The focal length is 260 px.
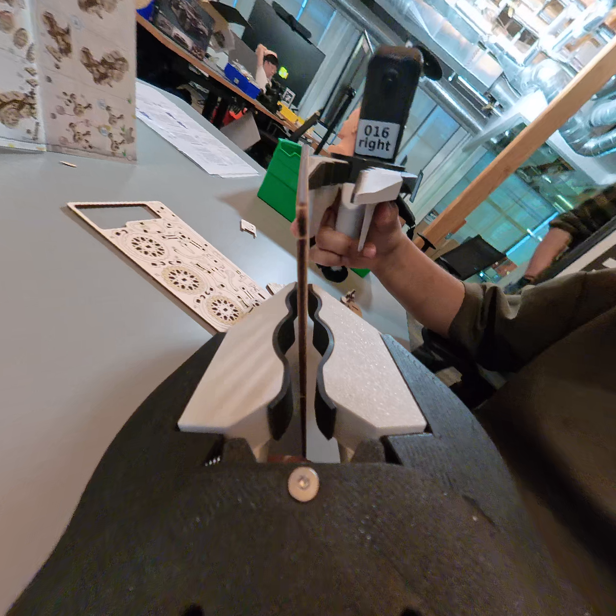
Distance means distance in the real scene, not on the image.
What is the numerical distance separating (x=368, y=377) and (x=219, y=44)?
320.4cm

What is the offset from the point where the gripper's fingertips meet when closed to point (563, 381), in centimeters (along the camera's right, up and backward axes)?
(26.3, -9.0, -11.4)

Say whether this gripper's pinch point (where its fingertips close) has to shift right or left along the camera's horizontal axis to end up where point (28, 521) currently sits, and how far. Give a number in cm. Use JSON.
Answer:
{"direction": "left", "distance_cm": 9.7}

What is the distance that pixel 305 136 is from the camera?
381.1cm

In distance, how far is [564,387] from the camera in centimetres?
26.2

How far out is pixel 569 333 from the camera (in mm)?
305

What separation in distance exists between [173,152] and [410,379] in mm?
469

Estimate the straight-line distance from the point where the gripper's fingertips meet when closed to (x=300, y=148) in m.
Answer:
0.554

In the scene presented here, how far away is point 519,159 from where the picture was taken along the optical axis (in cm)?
224.0

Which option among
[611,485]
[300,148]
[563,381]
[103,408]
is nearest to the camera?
[103,408]

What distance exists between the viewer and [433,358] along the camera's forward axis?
16.96 inches

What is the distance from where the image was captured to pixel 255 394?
7.2 centimetres

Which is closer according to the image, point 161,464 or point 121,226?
point 161,464

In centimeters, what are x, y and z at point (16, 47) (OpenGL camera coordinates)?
(-20.5, 18.4, -18.2)

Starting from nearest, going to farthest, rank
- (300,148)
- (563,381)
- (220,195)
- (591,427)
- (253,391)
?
(253,391) → (591,427) → (563,381) → (220,195) → (300,148)

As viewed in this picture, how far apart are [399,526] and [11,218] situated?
25.3 cm

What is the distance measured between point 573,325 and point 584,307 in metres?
0.024

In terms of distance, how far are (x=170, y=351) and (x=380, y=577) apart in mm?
161

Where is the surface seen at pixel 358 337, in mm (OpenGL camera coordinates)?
(18, -11, -93)

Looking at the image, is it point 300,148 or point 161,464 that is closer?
point 161,464

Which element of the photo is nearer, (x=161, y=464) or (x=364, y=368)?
(x=161, y=464)

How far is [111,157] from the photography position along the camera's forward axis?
273 millimetres

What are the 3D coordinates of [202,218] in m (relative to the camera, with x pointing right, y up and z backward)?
(-0.126, 0.107, -0.307)

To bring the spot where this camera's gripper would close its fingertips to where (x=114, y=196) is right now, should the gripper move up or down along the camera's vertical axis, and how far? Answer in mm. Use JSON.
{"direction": "up", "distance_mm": 88}

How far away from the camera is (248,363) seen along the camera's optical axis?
8.2 centimetres

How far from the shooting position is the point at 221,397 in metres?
0.072

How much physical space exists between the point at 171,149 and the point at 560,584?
0.521 metres
